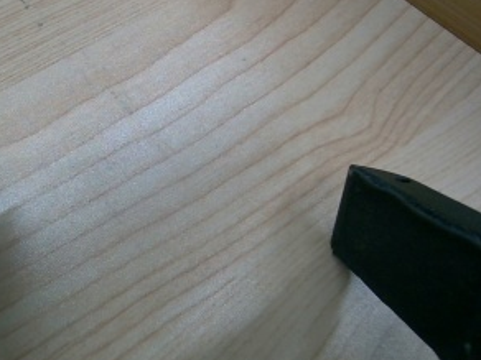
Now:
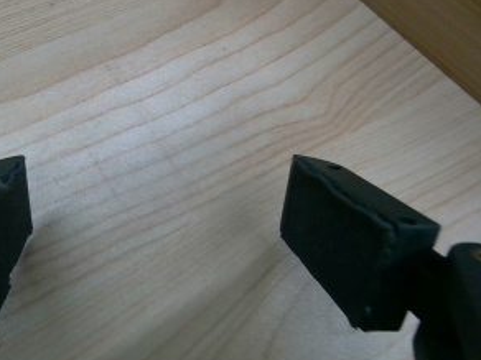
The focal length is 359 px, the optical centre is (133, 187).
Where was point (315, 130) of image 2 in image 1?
[361, 147]
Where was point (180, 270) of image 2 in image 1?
[231, 338]
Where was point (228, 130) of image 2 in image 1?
[262, 158]
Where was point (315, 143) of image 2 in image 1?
[364, 163]
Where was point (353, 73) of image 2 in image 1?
[393, 74]
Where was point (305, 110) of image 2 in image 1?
[346, 125]
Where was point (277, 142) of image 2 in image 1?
[320, 166]
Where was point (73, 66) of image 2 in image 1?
[73, 97]
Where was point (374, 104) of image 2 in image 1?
[423, 109]
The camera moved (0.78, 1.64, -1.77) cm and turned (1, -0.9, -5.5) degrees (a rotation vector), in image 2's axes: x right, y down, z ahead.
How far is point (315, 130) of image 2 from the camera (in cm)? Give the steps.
Match in image 1: (361, 147)
Lens distortion: small
With the camera's turn undone = (361, 147) rotated by (-1, 0.9, 5.5) degrees = (371, 175)
Shift in x = 371 - 315 = 56 px
Pixels from centre = 371 - 133 = 238 px
Depth = (focal length * move right - pixels from centre * move ahead) / shift = (359 * 0.78 - 238 * (-1.77)) / 56 = (280.02 - (-421.26)) / 56 = 701.28 / 56 = 12.5 cm
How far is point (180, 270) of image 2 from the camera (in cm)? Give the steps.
Match in image 1: (231, 338)
Lens distortion: small
With the camera's turn undone = (231, 338) rotated by (-1, 0.9, 5.5) degrees = (222, 355)
Shift in y = 355 - 270 = 85 px
Pixels from centre = 355 - 187 = 168 px
Depth = (focal length * move down - pixels from centre * move ahead) / shift = (359 * 1.64 - 168 * (-1.77)) / 85 = (588.76 - (-297.36)) / 85 = 886.12 / 85 = 10.4 cm
